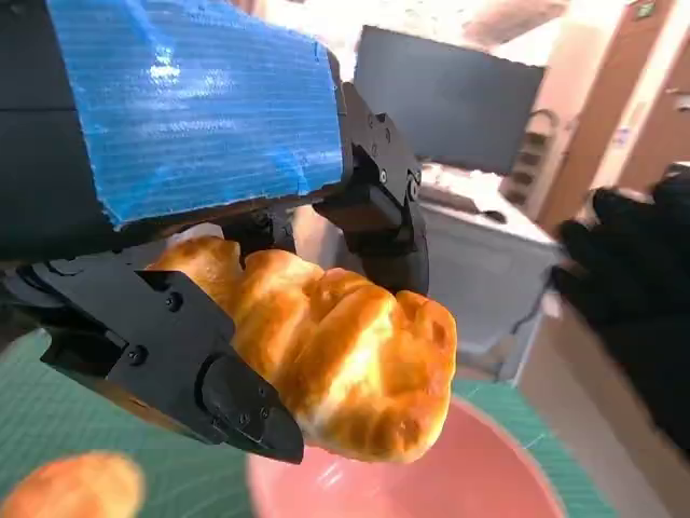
> Please report the distance between the lens and pixel (x=541, y=150).
409.1 cm
> From this vantage point, how far off is pixel (x=464, y=262)?
111.1 cm
> Distance, pixel (x=267, y=493) to pixel (x=589, y=97)?
463.9 cm
> Can you tell how far pixel (x=662, y=467) is from the camera?
170.4 cm
> camera to pixel (x=390, y=478) distance pls
34.6 cm
> Compare the depth of pixel (x=38, y=501) and pixel (x=589, y=97). Which is farther?
pixel (x=589, y=97)
